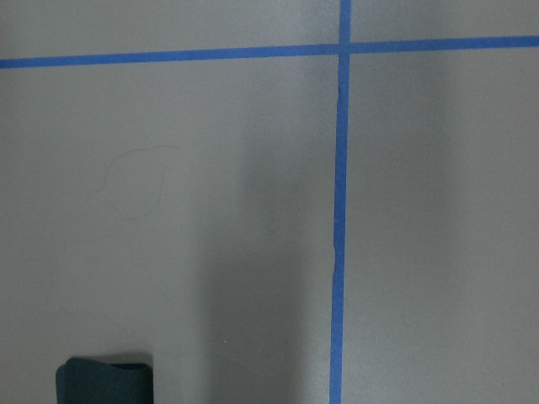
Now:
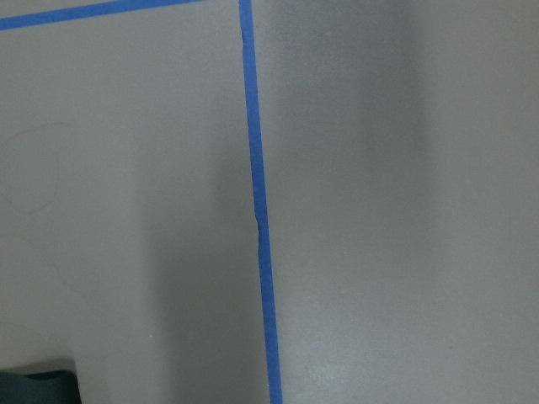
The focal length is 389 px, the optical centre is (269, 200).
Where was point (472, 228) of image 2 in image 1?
[502, 211]
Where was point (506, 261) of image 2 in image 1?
[532, 243]
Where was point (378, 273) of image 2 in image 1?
[412, 247]
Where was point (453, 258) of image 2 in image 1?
[483, 238]
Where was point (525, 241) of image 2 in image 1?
out of view
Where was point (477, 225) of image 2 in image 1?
[507, 209]
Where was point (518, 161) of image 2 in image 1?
out of view
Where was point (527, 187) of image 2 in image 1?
out of view
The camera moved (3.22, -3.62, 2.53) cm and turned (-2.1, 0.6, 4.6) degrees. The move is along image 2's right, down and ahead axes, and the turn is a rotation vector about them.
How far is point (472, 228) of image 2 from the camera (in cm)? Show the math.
Same point in image 1: (502, 211)
Lens distortion: small
With the camera's turn undone = (502, 211) rotated by (2.1, -0.6, -4.6) degrees = (496, 178)
Disparity in y = 178 − 228 = -50 px
Pixels from centre = 178 − 200 = -22 px
Depth = (focal length × move down − pixels from centre × move ahead) / disparity = (389 × (-3.62) − (-22) × 2.53) / (-50) = (-1408.18 − (-55.66)) / (-50) = -1352.52 / (-50) = 27.1 cm
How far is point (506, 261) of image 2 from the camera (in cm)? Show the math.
Same point in image 1: (532, 243)
Lens distortion: small
With the camera's turn undone = (532, 243) rotated by (2.1, -0.6, -4.6) degrees = (527, 208)
Disparity in y = 208 − 261 = -53 px
Pixels from centre = 208 − 200 = 8 px
Depth = (focal length × move down − pixels from centre × move ahead) / disparity = (389 × (-3.62) − 8 × 2.53) / (-53) = (-1408.18 − 20.24) / (-53) = -1428.42 / (-53) = 27.0 cm
